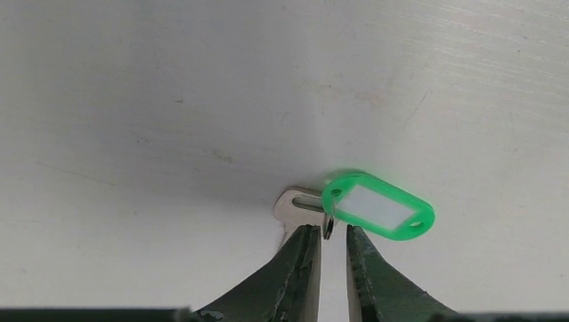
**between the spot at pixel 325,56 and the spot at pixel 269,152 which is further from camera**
the spot at pixel 269,152

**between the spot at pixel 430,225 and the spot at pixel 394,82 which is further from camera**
the spot at pixel 430,225

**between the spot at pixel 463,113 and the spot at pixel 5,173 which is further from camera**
the spot at pixel 5,173

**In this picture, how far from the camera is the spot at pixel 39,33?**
118 mm

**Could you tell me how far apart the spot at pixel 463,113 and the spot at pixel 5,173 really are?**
154 mm

